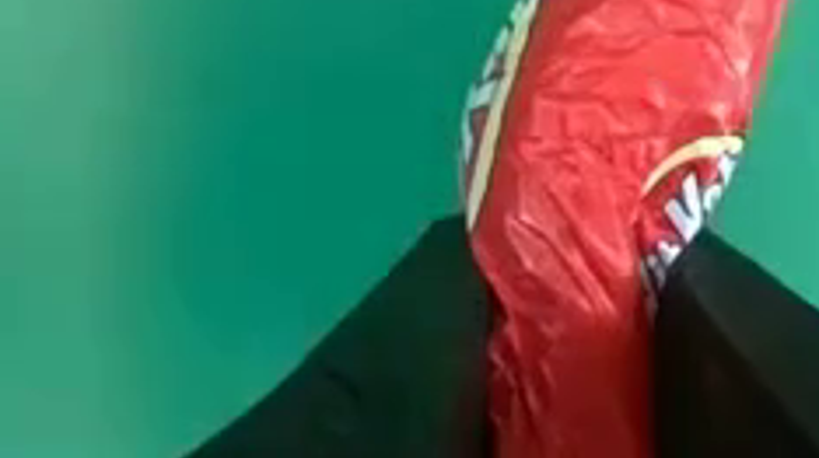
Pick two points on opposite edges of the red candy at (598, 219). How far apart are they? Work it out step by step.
Physical size ≈ 1.9 cm
Endpoints: (463, 179), (684, 245)
Size in pixels = √((684 − 463)² + (245 − 179)²) = 231 px
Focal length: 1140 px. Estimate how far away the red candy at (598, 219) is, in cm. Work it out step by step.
Distance = focal length × physical size ÷ size in pixels = 1140 × 1.9 ÷ 231 = 9.4 cm
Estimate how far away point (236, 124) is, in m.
0.145
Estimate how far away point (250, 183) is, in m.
0.145
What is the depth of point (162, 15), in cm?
14.3
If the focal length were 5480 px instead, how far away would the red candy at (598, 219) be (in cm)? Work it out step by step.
Distance = focal length × physical size ÷ size in pixels = 5480 × 1.9 ÷ 231 = 45.1 cm
